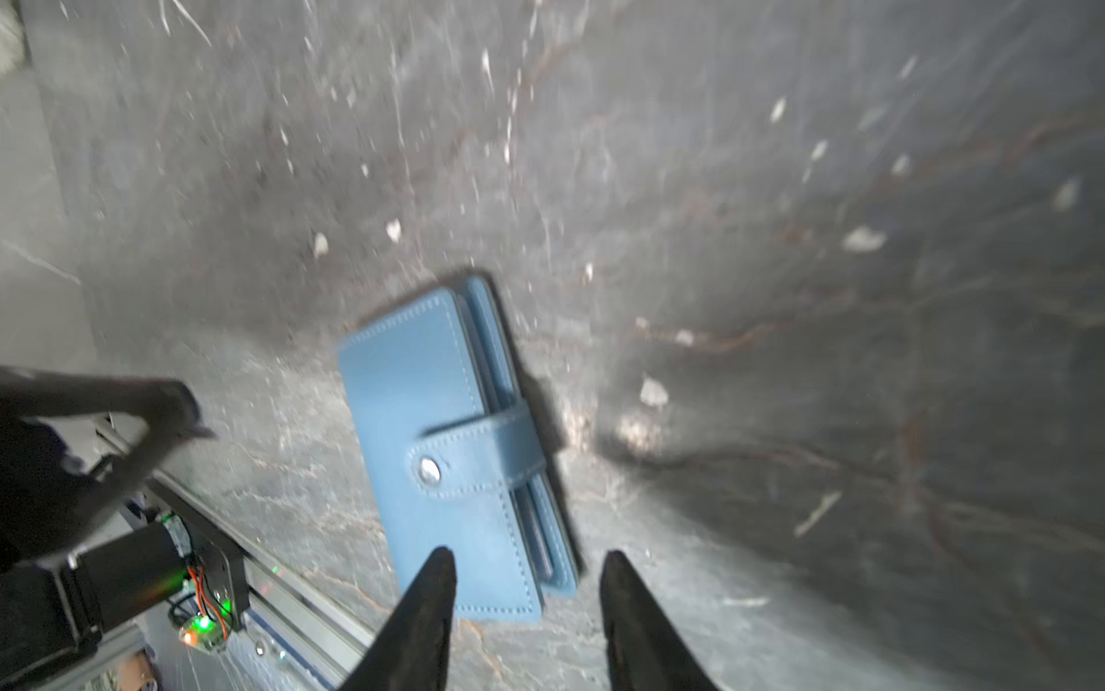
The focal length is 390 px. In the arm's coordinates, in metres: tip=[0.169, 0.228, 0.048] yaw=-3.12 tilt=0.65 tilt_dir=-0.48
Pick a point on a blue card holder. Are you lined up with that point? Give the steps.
Blue card holder: pixel (446, 433)
Spot straight below the gripper: (588, 495)
Offset right in the picture ≈ -0.041 m
Offset up in the picture ≈ 0.019 m
Picture right, in the arm's axes = (cos(yaw), sin(yaw)) = (cos(-3.12), sin(-3.12)) = (-1.000, -0.022)
Picture up, in the arm's axes = (-sin(yaw), cos(yaw)) = (0.022, -1.000)
Move = offset right * picture right + offset up * picture up = -0.041 * (-1.000, -0.022) + 0.019 * (0.022, -1.000) = (0.041, -0.018) m
Goal = tip + move = (0.169, 0.228) + (0.041, -0.018) = (0.210, 0.210) m
Distance to move = sqrt(0.041^2 + (-0.018)^2) = 0.045 m
Lined up (within 0.02 m)? 0.045 >= 0.02, so no
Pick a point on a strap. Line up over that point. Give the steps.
Strap: pixel (481, 456)
Spot straight below the gripper: (588, 495)
Offset right in the picture ≈ -0.028 m
Offset up in the picture ≈ 0.014 m
Picture right, in the arm's axes = (cos(yaw), sin(yaw)) = (cos(-3.12), sin(-3.12)) = (-1.000, -0.022)
Picture up, in the arm's axes = (-sin(yaw), cos(yaw)) = (0.022, -1.000)
Move = offset right * picture right + offset up * picture up = -0.028 * (-1.000, -0.022) + 0.014 * (0.022, -1.000) = (0.028, -0.013) m
Goal = tip + move = (0.169, 0.228) + (0.028, -0.013) = (0.197, 0.215) m
Distance to move = sqrt(0.028^2 + (-0.013)^2) = 0.031 m
Lined up before the move (within 0.02 m)? 0.031 >= 0.02, so no
